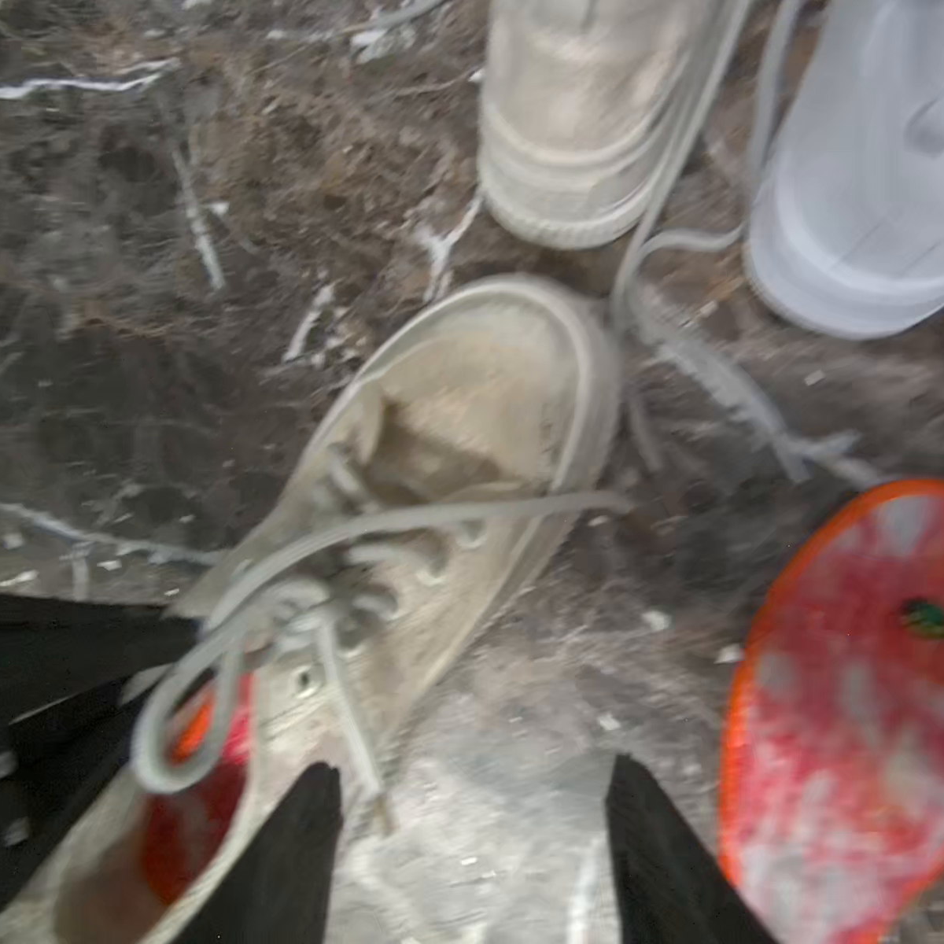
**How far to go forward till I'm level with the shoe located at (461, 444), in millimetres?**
roughly 106 millimetres

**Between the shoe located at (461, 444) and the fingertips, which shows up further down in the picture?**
the fingertips

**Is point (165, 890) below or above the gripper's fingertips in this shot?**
below

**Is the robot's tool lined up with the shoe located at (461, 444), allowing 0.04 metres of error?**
yes

